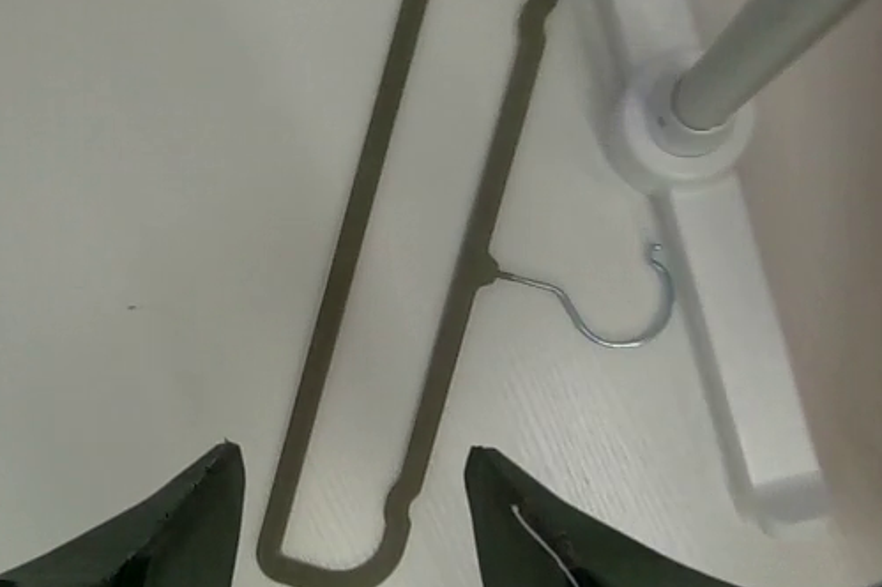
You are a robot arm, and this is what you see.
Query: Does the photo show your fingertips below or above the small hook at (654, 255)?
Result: Below.
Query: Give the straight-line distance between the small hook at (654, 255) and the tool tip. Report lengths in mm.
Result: Approx. 218 mm.
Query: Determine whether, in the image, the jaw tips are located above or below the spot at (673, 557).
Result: Above.
